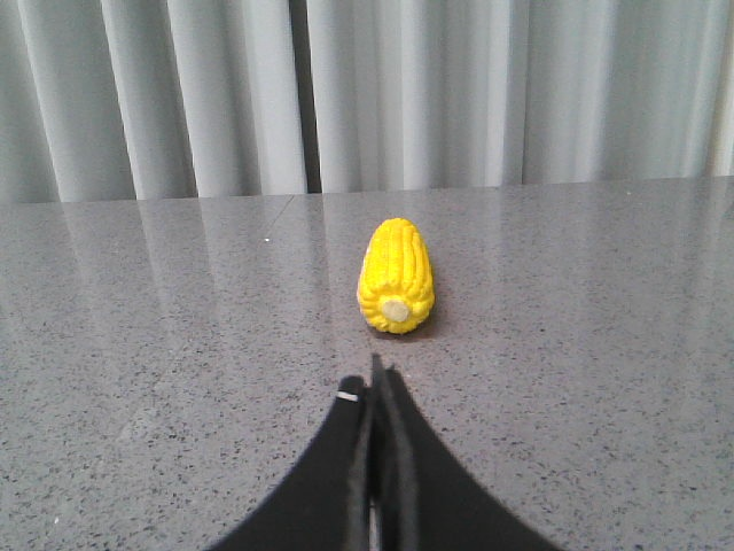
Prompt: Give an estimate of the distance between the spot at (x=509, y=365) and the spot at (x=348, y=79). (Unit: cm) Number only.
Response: 49.6

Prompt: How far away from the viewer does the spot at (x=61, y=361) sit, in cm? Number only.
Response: 36.3

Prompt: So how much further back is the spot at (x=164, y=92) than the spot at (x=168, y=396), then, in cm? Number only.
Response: 44.2

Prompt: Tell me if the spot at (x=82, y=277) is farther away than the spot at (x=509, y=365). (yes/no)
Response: yes

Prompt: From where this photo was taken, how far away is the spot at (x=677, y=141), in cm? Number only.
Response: 73.2

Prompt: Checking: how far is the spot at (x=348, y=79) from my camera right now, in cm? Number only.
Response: 71.7

